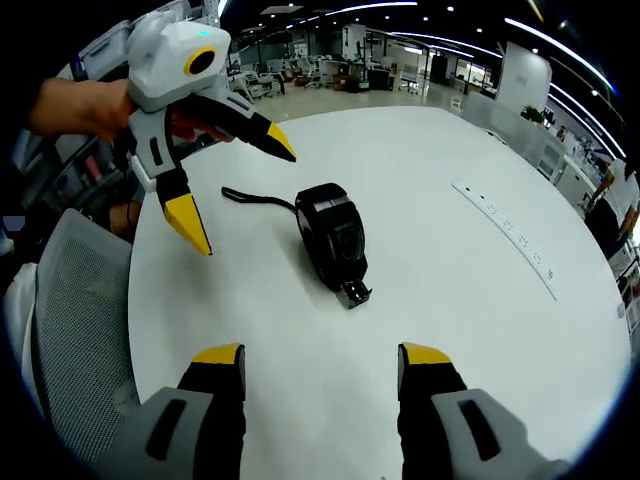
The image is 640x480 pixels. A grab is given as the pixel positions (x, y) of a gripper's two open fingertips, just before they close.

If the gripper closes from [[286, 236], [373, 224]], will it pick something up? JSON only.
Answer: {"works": true}

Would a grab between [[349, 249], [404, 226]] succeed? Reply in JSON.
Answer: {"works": false, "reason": "finger_hits_object"}

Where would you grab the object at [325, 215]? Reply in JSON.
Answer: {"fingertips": [[304, 250], [365, 225]]}

